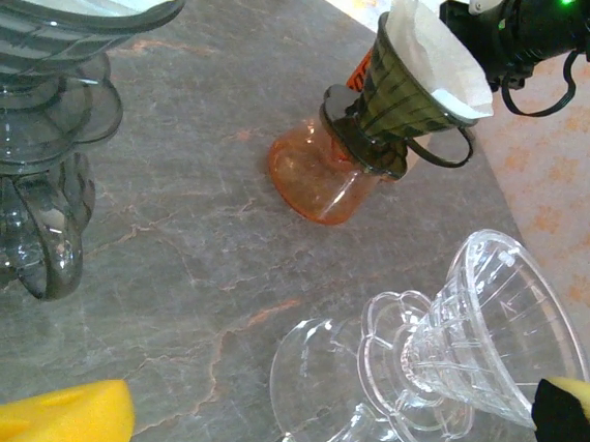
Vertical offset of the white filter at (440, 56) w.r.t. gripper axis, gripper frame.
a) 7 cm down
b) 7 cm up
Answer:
b
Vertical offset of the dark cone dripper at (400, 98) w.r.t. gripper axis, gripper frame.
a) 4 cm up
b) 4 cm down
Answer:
a
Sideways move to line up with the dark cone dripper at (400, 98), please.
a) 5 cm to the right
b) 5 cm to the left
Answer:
a
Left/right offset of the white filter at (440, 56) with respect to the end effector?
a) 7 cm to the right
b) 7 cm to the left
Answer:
a
